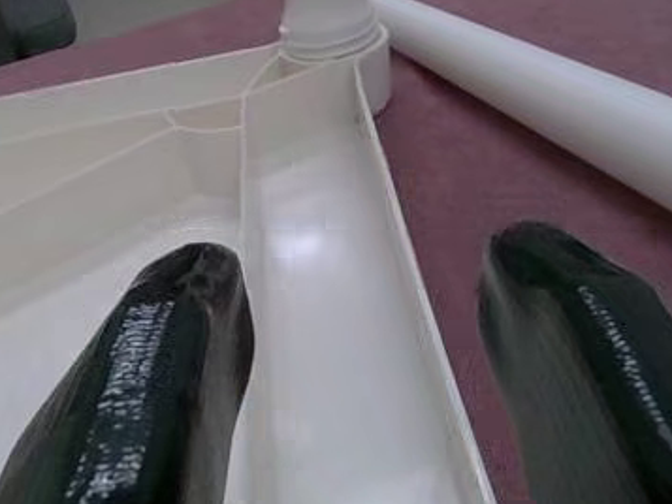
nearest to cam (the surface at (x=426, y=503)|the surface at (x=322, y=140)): the surface at (x=426, y=503)
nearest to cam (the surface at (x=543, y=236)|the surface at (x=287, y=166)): the surface at (x=543, y=236)
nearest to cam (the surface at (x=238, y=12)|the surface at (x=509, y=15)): the surface at (x=509, y=15)
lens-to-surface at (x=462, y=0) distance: 49.3 cm
